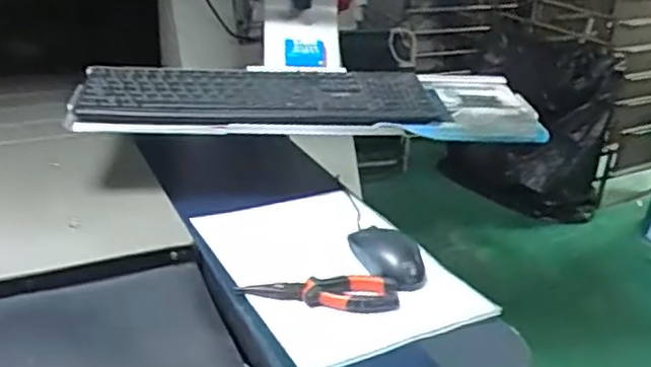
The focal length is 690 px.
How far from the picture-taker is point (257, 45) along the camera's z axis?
1177 millimetres

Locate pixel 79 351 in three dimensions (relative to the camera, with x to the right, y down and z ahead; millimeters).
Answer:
(-227, 155, 636)

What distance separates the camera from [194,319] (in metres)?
0.693

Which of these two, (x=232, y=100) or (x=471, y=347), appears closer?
(x=471, y=347)

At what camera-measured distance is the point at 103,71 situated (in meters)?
0.915

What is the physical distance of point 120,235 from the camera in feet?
2.434

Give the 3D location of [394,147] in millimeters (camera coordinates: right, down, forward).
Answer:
(295, -153, 2931)

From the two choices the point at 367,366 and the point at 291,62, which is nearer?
the point at 367,366

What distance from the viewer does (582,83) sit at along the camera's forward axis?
257.0 centimetres

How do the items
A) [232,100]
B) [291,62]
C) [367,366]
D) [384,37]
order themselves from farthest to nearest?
1. [384,37]
2. [291,62]
3. [232,100]
4. [367,366]

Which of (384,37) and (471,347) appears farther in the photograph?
(384,37)

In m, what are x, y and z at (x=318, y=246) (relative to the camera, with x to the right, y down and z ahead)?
(-0.008, 0.078, 0.844)

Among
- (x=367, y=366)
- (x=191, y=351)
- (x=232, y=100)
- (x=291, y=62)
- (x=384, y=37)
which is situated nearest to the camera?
(x=367, y=366)

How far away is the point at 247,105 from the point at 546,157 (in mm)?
2071

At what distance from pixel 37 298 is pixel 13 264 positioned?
4.3 centimetres

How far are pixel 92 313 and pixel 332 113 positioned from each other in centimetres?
36.1

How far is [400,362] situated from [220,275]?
0.668ft

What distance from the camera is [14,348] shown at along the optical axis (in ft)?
2.037

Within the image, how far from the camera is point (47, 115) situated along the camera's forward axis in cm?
110.8

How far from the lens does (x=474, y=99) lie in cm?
95.9

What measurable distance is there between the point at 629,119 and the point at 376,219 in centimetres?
218.1

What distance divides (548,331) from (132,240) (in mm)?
1433

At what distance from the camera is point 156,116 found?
0.823 meters
